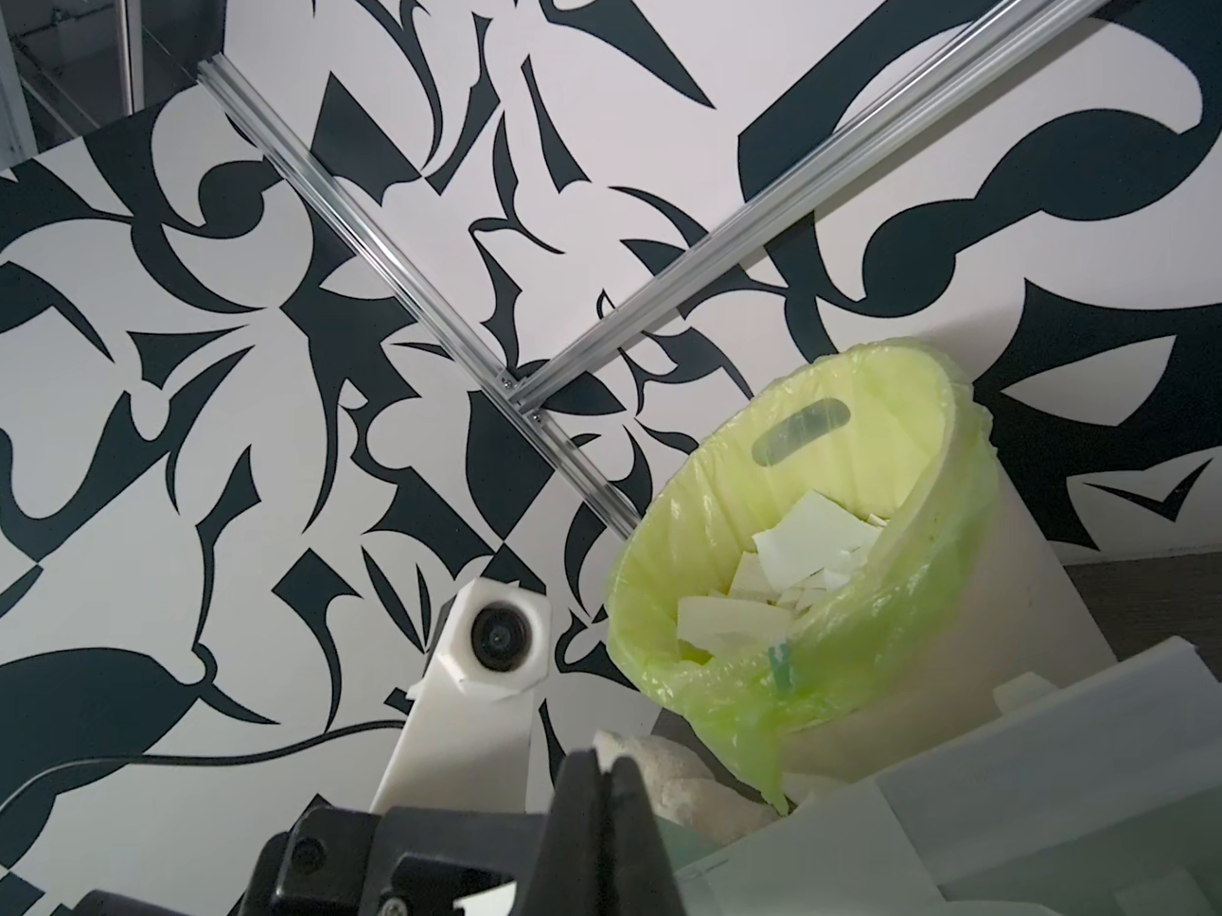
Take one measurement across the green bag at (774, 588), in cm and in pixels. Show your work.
Physical size: about 22.9 cm
Endpoints: (668, 708), (964, 377)
Size in pixels = sqrt((964 - 668)^2 + (708 - 377)^2) = 444 px
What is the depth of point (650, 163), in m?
0.564
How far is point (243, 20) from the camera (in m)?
0.707
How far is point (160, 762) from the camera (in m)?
0.586
